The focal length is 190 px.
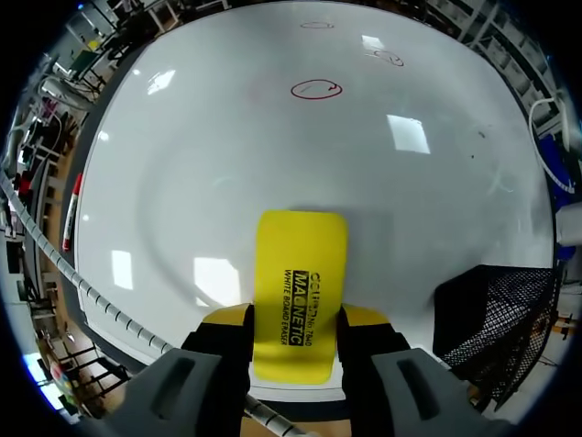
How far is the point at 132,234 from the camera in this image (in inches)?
5.48

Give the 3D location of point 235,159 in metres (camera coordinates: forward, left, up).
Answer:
(0.140, 0.043, 0.046)

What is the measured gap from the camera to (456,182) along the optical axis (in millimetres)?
125

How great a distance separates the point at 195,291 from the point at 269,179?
10.2cm

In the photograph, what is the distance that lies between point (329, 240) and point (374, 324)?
0.047 meters

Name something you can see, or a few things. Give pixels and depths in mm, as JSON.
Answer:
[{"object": "eraser", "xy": [299, 274], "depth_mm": 93}]

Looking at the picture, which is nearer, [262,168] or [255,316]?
[255,316]

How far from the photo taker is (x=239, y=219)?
0.133m

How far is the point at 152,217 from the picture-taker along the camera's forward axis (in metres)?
0.139

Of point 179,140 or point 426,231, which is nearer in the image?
point 426,231

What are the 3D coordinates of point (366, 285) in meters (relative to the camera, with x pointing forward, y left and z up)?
(0.121, -0.052, -0.046)

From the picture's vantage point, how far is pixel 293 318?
9.0 centimetres

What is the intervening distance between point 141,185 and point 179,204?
5.9 cm

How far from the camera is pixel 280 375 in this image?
8.5 cm

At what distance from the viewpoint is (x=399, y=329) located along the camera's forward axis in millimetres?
114

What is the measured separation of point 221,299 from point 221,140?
0.125m

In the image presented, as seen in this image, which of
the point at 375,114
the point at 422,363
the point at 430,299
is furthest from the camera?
the point at 375,114

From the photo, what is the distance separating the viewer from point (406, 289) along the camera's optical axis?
0.118 meters
